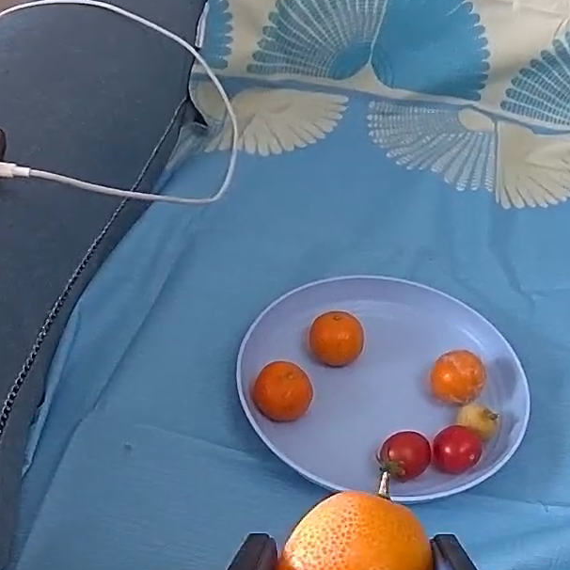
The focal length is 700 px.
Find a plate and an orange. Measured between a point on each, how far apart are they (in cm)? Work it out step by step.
Plate: at (367, 400), depth ≈ 46.7 cm
Orange: at (356, 561), depth ≈ 12.8 cm
Offset across the image ≈ 2.3 cm
Depth offset = 46.7 - 12.8 = 33.9 cm
Straight-line distance = √(offset across the image² + depth offset²) = √(2.3² + 33.9²) = 34.0 cm
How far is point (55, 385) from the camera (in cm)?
44.3
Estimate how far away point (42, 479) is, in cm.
40.2
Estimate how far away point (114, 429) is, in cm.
43.0
